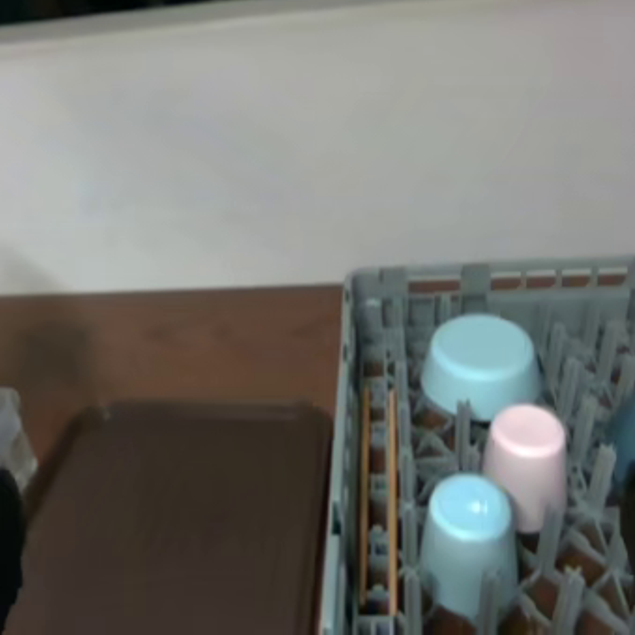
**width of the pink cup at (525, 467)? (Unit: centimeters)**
~6.0cm

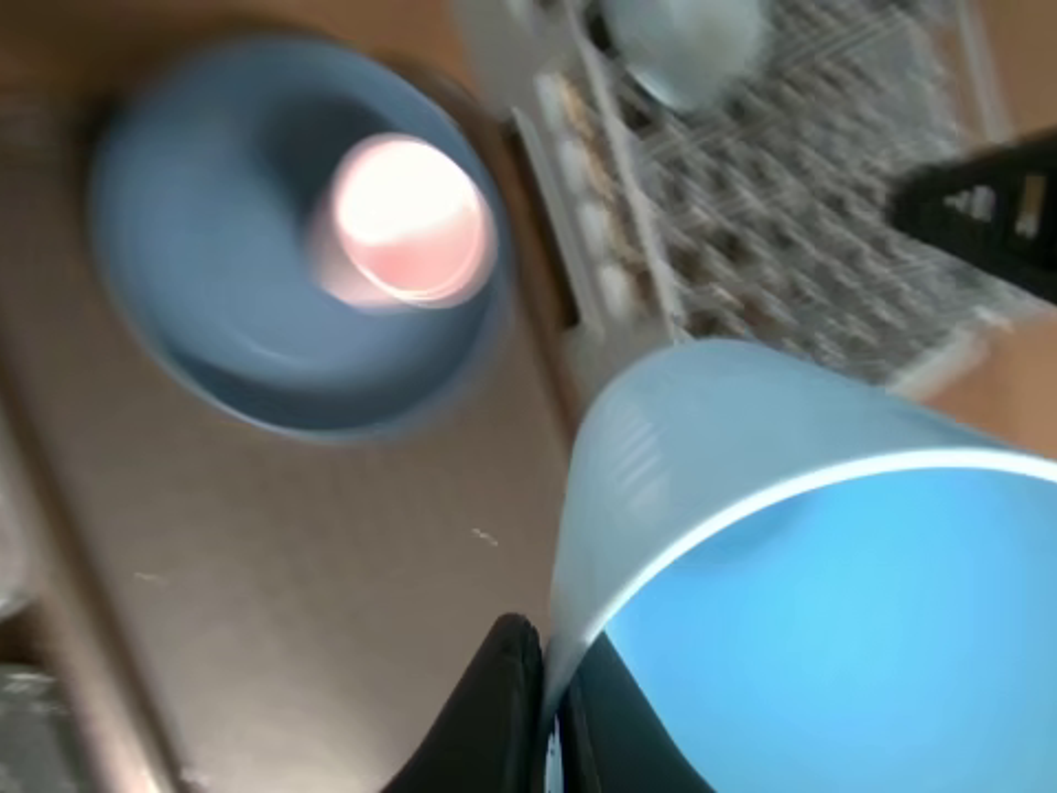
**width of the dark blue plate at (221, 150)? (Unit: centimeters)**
~19.9cm

